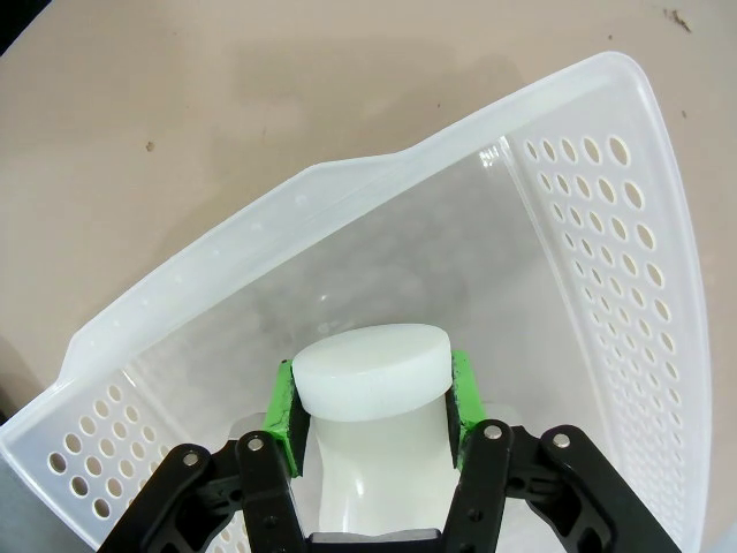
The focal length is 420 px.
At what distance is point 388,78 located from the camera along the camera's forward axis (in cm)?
13.3

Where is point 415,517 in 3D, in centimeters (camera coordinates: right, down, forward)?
(1.5, 7.7, 12.5)

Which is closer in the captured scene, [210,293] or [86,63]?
[210,293]

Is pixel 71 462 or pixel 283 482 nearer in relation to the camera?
pixel 283 482

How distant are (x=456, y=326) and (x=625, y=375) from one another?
75mm

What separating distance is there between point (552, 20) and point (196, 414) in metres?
0.224

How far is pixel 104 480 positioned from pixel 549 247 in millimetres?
197

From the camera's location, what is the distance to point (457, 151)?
74mm

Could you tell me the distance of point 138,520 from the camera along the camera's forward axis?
0.237 ft

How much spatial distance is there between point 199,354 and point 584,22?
0.684 ft

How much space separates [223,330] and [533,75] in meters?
0.156

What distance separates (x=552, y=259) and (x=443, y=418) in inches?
3.07

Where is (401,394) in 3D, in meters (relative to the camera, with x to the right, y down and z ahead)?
(0.009, 0.031, 0.120)

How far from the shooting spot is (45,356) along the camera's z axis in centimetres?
16.1

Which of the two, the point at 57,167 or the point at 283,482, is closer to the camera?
the point at 283,482

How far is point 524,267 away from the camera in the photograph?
15.8 centimetres

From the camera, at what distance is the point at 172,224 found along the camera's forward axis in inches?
5.70

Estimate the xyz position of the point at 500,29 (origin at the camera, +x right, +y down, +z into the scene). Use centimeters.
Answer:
(4.8, -9.5, 12.8)

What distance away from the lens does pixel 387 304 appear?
16.0cm

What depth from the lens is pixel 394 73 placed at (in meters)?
0.133

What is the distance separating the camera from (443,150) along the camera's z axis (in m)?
0.073
